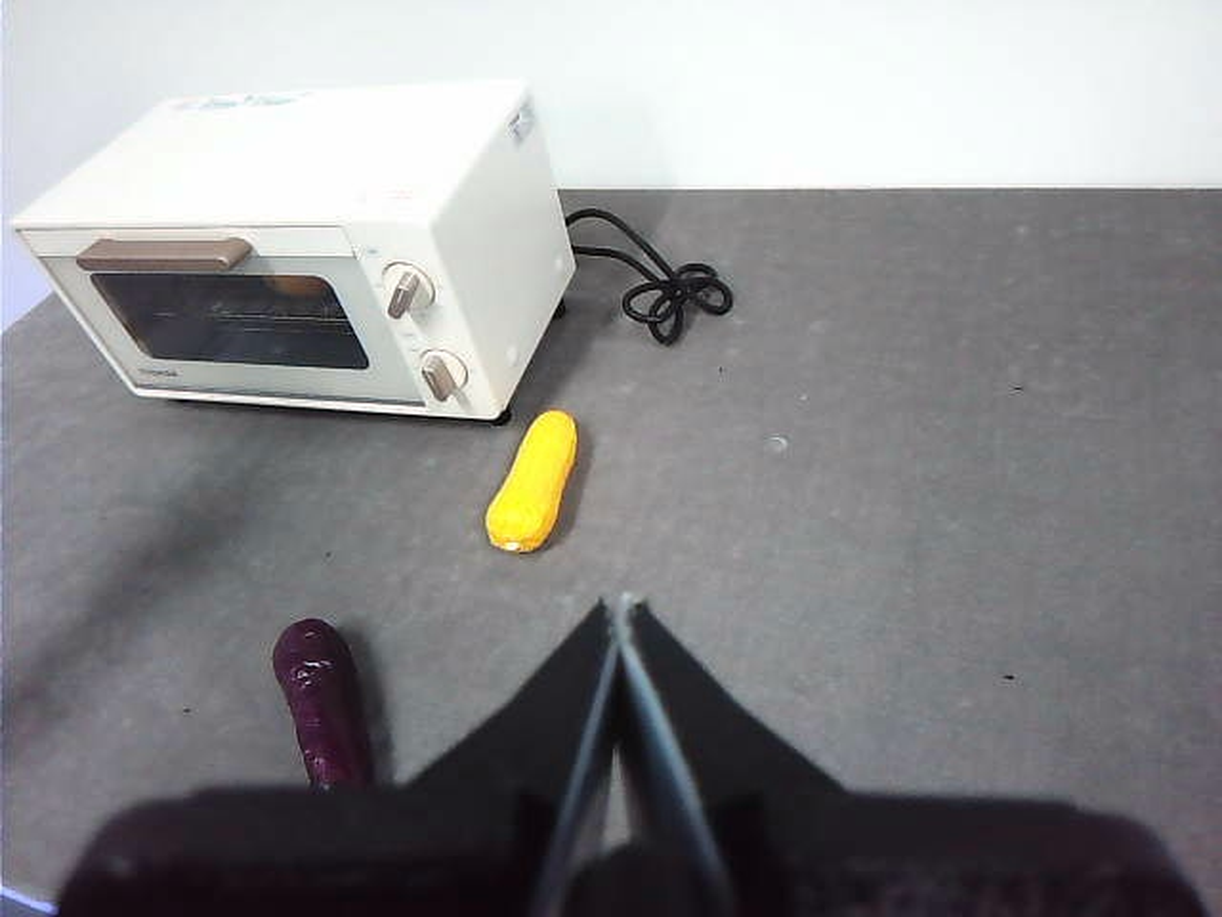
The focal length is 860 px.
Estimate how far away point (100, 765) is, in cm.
54.2
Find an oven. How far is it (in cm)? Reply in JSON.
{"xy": [361, 174], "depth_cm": 60.5}
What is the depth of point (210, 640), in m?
0.599
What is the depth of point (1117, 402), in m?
0.621
